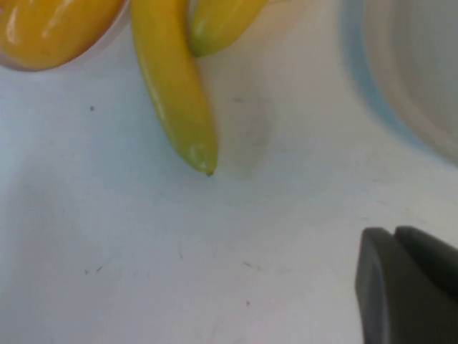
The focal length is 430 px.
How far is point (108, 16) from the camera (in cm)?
30.9
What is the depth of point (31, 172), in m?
0.344
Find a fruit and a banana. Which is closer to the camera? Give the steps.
Fruit: pixel (45, 34), depth ≈ 30.2 cm
Banana: pixel (166, 62), depth ≈ 26.2 cm
Comparison: 26.2 < 30.2
Answer: banana
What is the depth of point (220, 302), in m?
0.287
